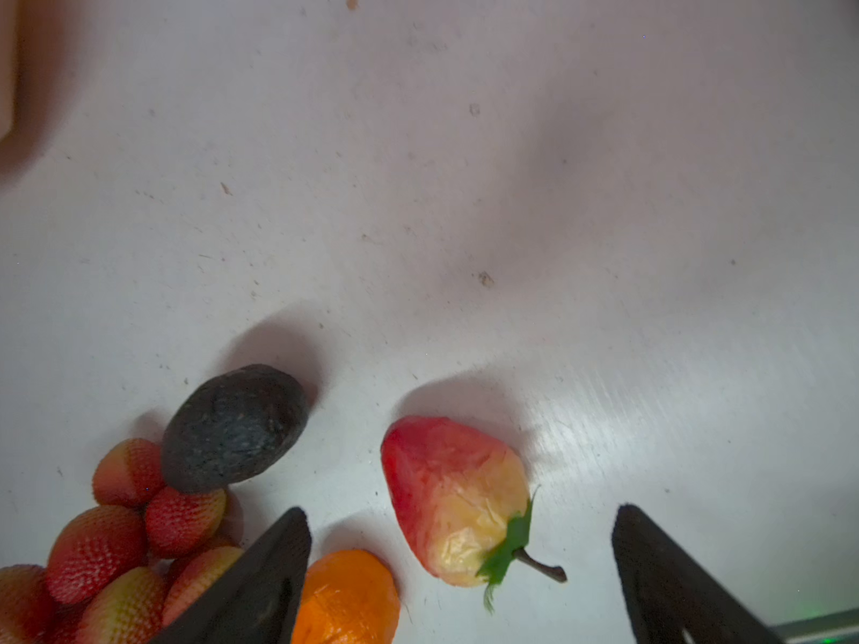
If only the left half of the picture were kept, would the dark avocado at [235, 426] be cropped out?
No.
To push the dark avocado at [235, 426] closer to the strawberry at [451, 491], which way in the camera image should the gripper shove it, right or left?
Right.
